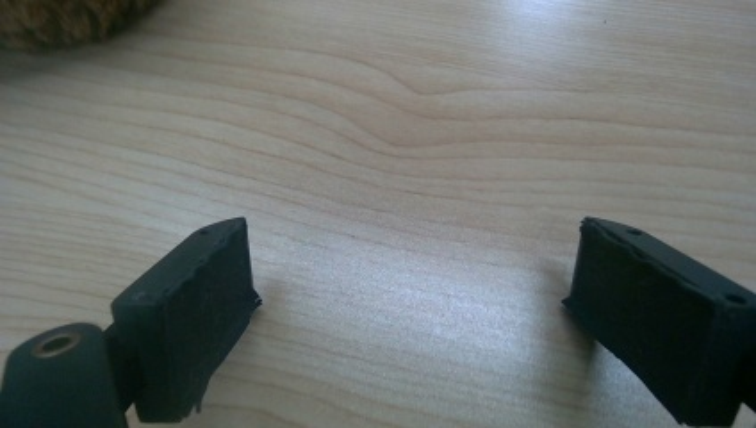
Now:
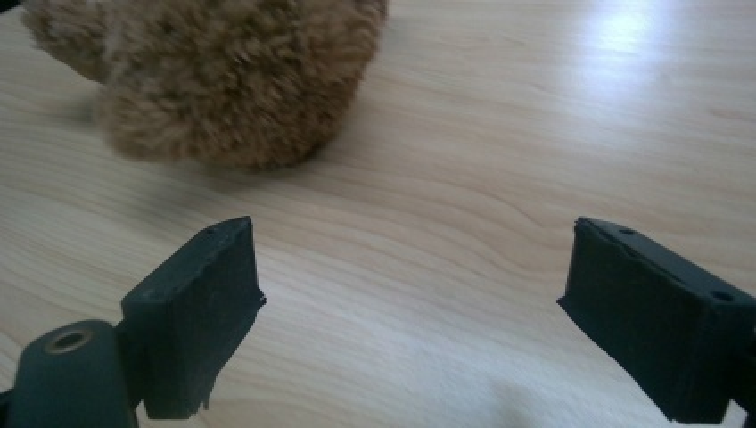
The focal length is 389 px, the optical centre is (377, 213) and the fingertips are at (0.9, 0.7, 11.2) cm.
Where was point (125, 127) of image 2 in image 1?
out of view
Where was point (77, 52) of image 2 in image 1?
out of view
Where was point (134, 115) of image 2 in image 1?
out of view
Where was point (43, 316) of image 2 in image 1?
out of view
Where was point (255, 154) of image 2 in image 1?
[21, 16]
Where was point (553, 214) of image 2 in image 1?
[435, 79]
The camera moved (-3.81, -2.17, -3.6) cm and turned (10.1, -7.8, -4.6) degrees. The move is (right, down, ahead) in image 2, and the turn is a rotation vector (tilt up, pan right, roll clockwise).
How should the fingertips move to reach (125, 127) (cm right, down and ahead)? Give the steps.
In image 1: out of view, so can't triangulate
Depth ≈ 16.9 cm
Right of the camera = (x - centre x) * depth / focal length = (125 - 377) * 16.9 / 389 = -10.9 cm
Down from the camera = (y - centre y) * depth / focal length = (127 - 213) * 16.9 / 389 = -3.7 cm
From the fingertips = (right, down, depth) - fingertips = (-10.9, -3.7, 16.9) - (0.9, 0.7, 11.2) = (-11.8, -4.4, 5.7) cm
Between the fingers? no
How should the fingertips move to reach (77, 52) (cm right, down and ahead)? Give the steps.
In image 1: out of view, so can't triangulate
Depth ≈ 23.3 cm
Right of the camera ≈ -18.2 cm
Down from the camera ≈ -9.8 cm
From the fingertips = (right, down, depth) - fingertips = (-18.2, -9.8, 23.3) - (0.9, 0.7, 11.2) = (-19.1, -10.5, 12.1) cm
Between the fingers? no
